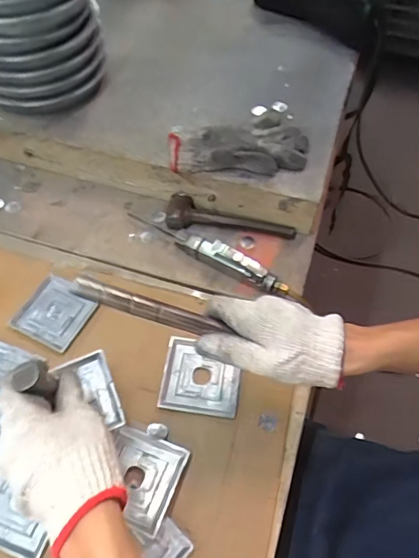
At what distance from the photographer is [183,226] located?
65.3 centimetres

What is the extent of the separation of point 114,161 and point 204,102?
37.9 cm

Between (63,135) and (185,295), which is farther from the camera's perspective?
(63,135)

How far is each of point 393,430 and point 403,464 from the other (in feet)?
2.487

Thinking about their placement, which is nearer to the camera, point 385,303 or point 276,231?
point 276,231

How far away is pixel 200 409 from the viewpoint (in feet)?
1.664

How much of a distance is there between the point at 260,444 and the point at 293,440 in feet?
0.124

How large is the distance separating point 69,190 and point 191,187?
0.215 metres

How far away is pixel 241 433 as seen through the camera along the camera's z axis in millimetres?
497

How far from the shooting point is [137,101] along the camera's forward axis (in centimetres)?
72.9

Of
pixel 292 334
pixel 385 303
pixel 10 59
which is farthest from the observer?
pixel 385 303

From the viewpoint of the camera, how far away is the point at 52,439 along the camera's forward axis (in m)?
0.347

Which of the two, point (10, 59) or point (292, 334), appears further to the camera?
point (10, 59)

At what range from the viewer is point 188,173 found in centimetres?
62.7

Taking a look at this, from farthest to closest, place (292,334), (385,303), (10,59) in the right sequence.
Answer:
1. (385,303)
2. (10,59)
3. (292,334)

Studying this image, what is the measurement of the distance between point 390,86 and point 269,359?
1351mm

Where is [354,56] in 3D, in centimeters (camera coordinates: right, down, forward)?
(26.0, -39.8, 78.9)

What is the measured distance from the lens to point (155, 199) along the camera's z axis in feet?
2.252

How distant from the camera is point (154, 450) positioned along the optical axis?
18.93 inches

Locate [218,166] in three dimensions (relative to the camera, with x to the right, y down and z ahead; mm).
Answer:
(12, -157, 614)

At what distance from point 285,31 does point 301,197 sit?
423 mm

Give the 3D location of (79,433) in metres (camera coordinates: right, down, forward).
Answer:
(-0.105, 0.125, 0.357)

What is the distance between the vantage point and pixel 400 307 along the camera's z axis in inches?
59.78
